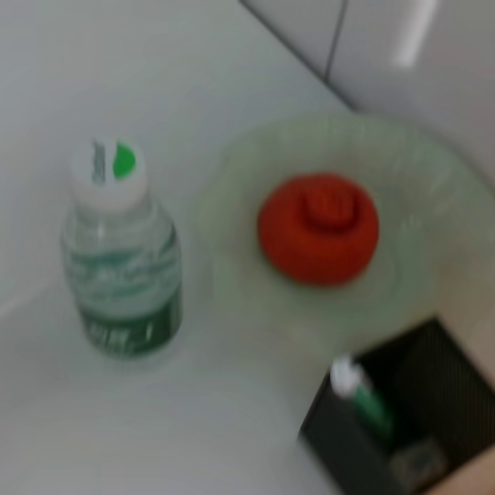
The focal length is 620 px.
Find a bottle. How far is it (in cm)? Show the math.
Location: (123, 258)
Edge pixels: (62, 254), (179, 240)
Apparent size = sqrt((179 - 62)**2 + (254 - 240)**2) = 118 px
Physical size ~ 5.6 cm
Distance = focal length * physical size / apparent size = 620 * 5.6 / 118 = 29.4 cm
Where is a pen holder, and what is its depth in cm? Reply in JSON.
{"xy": [413, 424], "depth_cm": 39.2}
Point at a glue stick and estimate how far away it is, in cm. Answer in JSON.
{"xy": [361, 398], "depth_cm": 31.4}
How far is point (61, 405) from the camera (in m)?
0.375
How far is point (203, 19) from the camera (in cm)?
59.5
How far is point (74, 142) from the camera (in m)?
0.487
